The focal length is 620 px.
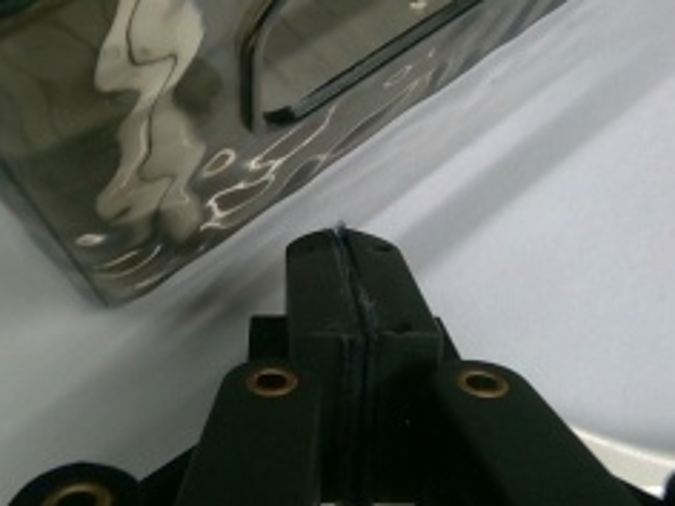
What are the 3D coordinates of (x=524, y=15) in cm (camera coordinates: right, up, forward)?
(4.1, 5.3, 14.1)

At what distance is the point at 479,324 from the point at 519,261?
0.017 metres

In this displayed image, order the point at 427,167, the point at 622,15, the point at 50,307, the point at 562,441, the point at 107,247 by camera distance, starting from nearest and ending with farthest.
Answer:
the point at 562,441 < the point at 107,247 < the point at 50,307 < the point at 427,167 < the point at 622,15

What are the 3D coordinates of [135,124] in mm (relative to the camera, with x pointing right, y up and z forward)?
(-24, 15, 71)

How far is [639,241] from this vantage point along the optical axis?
0.449 feet

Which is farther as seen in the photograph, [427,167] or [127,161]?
[427,167]

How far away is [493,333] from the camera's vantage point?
0.126 m

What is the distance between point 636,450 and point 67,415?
0.107 meters

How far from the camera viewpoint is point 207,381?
116 mm

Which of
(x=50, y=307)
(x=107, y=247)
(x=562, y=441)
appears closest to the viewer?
(x=562, y=441)

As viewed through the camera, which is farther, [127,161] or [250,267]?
[250,267]

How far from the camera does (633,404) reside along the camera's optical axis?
0.125 meters

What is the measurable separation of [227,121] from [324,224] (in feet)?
0.156

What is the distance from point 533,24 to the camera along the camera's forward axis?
0.501ft

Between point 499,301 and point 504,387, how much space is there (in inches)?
2.27

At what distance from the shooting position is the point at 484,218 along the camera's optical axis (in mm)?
134

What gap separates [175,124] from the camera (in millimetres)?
77

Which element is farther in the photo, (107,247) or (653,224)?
(653,224)

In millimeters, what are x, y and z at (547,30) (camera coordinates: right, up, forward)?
(50, 54, 153)

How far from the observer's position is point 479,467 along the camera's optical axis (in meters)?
0.061

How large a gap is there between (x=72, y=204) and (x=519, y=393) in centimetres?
5.8

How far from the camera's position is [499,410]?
0.068 metres

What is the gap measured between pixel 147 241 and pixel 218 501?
0.055m
